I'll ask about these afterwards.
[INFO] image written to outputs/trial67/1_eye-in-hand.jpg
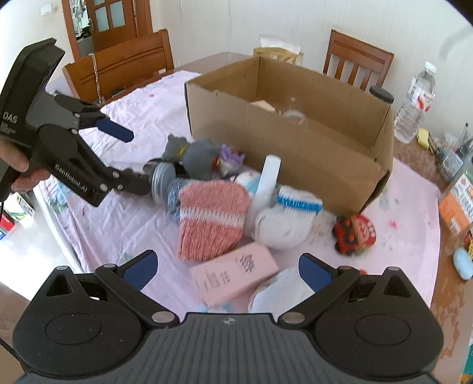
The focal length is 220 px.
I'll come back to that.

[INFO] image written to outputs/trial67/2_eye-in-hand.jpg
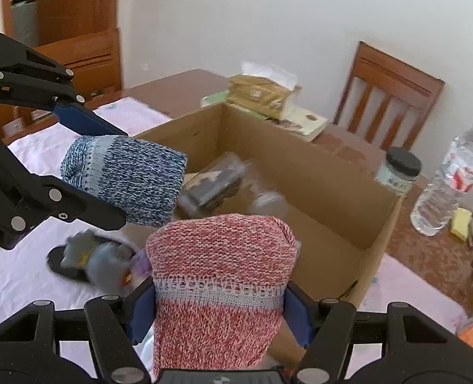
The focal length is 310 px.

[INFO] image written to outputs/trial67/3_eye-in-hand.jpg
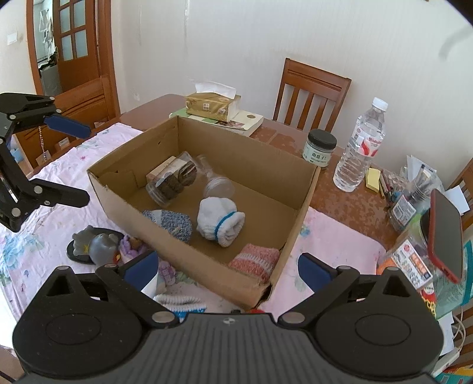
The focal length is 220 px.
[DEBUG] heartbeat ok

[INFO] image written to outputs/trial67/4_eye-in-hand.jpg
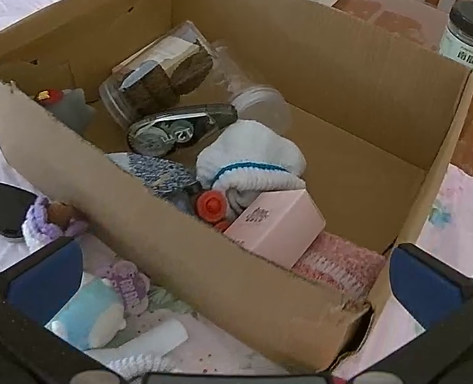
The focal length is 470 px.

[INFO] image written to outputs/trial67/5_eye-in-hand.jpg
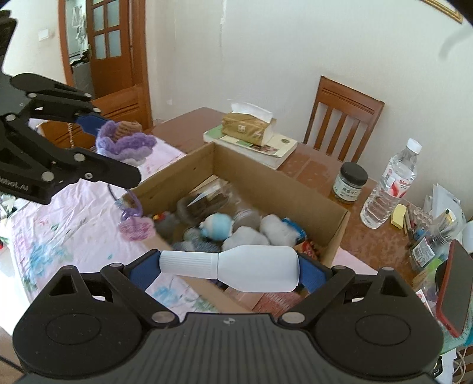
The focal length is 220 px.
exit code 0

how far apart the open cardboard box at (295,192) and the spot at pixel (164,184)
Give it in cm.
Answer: 22.5
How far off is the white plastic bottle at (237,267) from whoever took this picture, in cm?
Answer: 12.6
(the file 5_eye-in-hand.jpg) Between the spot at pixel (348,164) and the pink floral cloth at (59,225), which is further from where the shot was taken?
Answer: spot at pixel (348,164)
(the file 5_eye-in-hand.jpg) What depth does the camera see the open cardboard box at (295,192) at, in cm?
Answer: 36.2
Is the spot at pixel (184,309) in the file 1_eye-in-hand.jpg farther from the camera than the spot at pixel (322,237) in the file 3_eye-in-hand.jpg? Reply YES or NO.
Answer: NO
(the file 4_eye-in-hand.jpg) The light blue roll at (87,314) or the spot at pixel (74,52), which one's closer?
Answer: light blue roll at (87,314)
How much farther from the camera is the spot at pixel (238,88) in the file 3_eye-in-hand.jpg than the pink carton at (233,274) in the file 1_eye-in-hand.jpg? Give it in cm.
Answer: 111.4
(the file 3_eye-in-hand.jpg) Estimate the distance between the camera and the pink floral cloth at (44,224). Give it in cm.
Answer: 31.2
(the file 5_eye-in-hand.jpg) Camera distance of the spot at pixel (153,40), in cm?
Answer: 157.3
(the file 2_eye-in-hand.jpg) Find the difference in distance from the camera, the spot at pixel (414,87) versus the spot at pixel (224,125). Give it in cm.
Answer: 57.1
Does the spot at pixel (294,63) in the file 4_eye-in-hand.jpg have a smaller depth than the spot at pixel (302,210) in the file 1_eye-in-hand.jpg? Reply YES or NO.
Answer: NO
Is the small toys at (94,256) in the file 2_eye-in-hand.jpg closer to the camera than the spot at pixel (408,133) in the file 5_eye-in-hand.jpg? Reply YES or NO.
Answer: YES
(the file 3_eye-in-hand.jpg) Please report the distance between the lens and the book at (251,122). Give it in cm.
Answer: 58.5
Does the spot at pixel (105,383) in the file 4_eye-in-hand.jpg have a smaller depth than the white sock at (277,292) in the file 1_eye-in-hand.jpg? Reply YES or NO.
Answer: YES
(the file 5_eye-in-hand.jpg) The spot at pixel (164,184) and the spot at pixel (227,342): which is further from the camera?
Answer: spot at pixel (164,184)
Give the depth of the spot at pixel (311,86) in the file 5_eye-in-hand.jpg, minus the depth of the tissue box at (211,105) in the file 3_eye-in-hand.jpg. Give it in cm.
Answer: 54.9
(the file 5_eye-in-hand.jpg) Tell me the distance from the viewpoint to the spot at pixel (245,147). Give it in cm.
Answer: 56.9
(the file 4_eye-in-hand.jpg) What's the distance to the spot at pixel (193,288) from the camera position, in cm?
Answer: 26.1
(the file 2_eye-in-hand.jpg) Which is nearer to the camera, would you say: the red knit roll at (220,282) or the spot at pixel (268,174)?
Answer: red knit roll at (220,282)
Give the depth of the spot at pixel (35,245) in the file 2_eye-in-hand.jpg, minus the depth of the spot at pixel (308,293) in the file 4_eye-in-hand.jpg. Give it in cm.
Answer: 13.8
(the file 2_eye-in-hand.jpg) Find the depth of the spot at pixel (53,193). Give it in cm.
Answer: 12.7
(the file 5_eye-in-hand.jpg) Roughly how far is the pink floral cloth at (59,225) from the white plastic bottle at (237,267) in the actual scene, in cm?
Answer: 44.9
